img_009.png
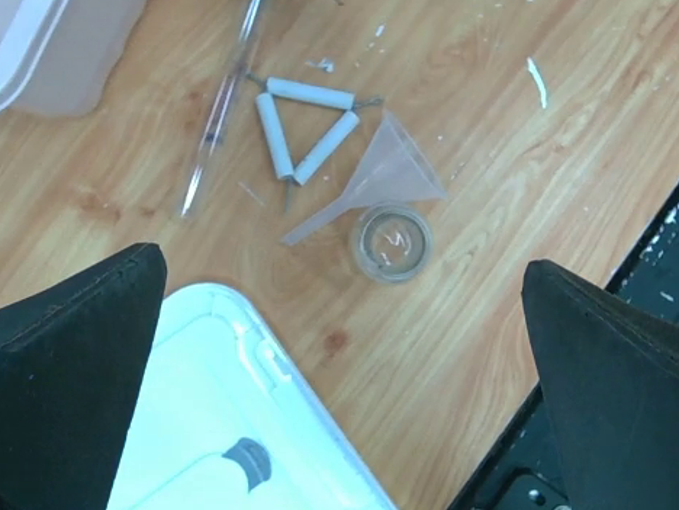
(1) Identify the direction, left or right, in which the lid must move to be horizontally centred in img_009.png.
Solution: right
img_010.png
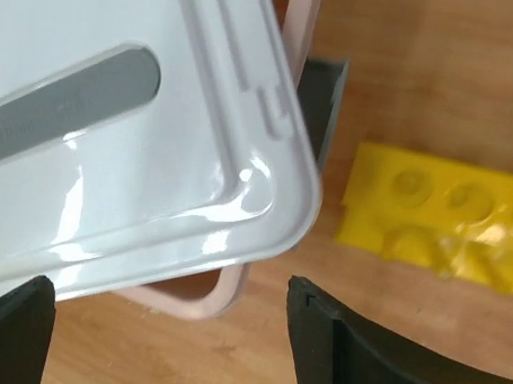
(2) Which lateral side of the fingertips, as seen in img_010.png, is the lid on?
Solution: left
